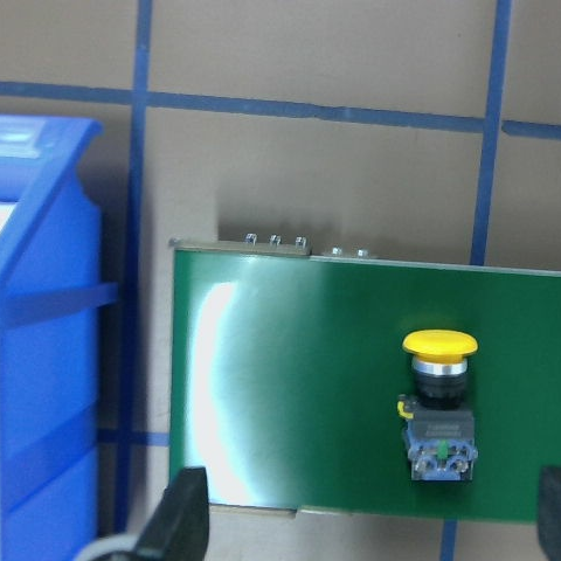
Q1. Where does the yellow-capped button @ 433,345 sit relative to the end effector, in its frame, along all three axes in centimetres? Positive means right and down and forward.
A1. [4.0, -0.6, 14.4]

